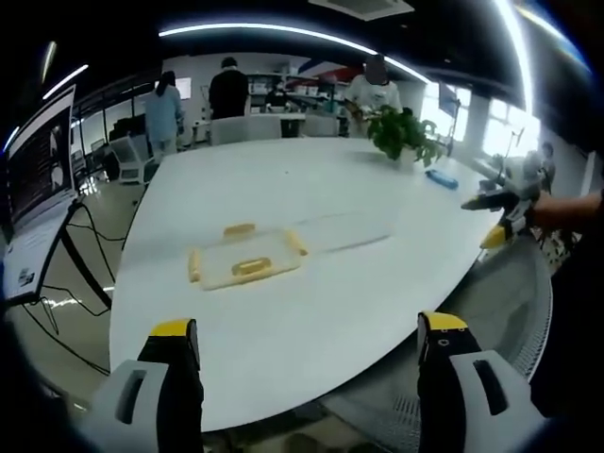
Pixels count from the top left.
From the viewpoint of this photo, the flat blue packet at (440, 178) is 78.0 cm away.
The distance of the point at (234, 206) from the potted green plant at (401, 135) is about 74.2 cm.
When the broad white table at (311, 283) and the potted green plant at (401, 135) are compared by distance to the camera, the closer is the broad white table.
The difference in camera distance, the point at (411, 142) minus the point at (478, 234), is 30.1 cm.
Checking the point at (307, 68) against the point at (360, 264), the one with less depth is the point at (360, 264).
Relative to the camera, the point at (234, 206) sits at a depth of 47.3 cm.
Seen from the camera, of the point at (413, 83) and the point at (179, 162) the further one is the point at (413, 83).
